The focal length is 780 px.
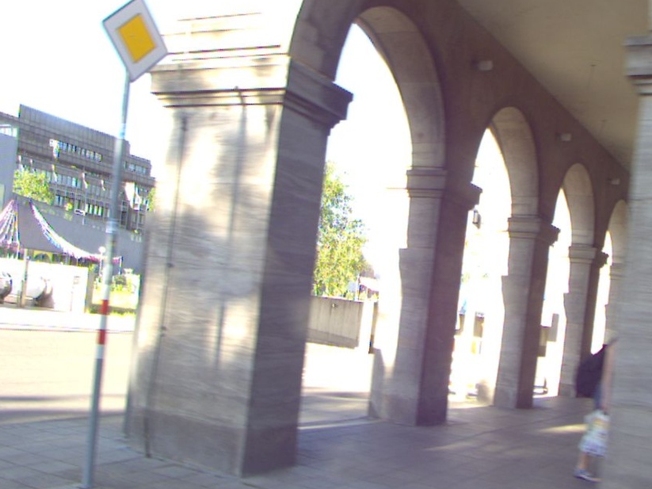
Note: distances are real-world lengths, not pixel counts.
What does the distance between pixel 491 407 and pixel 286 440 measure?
684 centimetres

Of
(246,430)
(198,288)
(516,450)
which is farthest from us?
(516,450)

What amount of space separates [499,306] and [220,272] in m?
7.49

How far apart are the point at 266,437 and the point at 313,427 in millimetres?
2631

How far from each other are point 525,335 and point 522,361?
396mm

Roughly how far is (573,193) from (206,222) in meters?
10.8

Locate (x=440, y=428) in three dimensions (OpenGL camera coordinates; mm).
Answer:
(1406, -2168, -9373)

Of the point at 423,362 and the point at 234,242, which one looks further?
the point at 423,362

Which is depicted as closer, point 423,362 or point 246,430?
point 246,430

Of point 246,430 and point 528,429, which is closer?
point 246,430

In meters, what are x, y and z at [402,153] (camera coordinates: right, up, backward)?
(0.97, 1.09, -9.95)

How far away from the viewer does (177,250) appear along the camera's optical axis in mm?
6518

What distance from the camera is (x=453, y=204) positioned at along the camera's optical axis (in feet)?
32.3

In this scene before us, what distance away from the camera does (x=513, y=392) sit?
40.7 ft

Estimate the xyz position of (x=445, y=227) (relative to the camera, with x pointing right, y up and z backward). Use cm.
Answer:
(151, 20, -973)

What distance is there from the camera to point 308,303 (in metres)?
6.49

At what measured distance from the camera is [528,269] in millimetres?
12549

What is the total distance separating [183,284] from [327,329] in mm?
20960

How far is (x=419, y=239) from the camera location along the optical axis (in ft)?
31.7

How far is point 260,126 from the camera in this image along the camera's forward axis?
6167 mm

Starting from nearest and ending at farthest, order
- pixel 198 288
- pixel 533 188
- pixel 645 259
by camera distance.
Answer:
pixel 645 259
pixel 198 288
pixel 533 188

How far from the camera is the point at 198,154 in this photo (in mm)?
6491

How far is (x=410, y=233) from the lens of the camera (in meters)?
9.76
